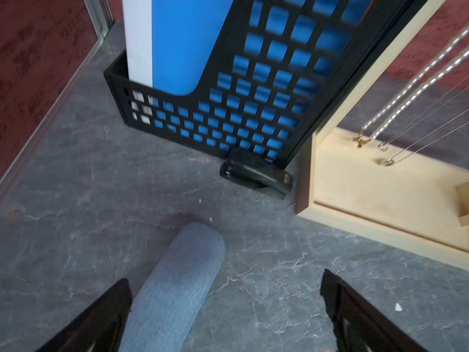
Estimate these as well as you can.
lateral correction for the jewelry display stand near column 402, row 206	Right
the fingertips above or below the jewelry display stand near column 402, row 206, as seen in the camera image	Below
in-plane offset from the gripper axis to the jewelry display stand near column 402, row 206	Right 28.6 cm and down 10.2 cm
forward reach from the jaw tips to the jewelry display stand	20.6 cm
